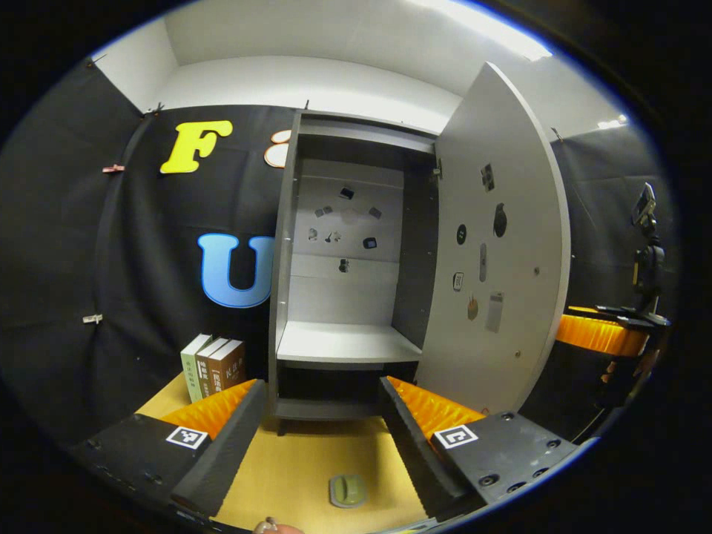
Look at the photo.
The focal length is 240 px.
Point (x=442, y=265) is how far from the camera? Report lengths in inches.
20.1
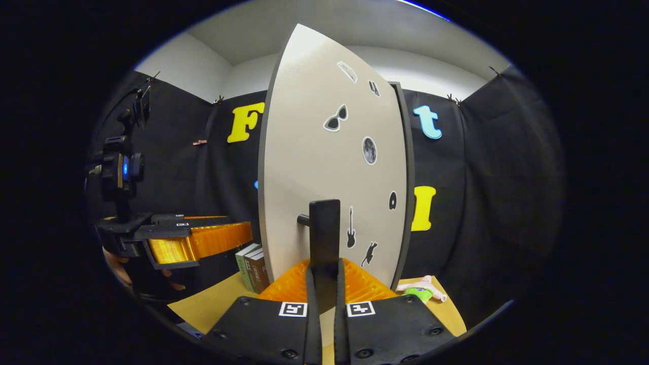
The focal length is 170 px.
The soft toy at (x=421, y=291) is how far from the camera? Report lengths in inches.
18.0
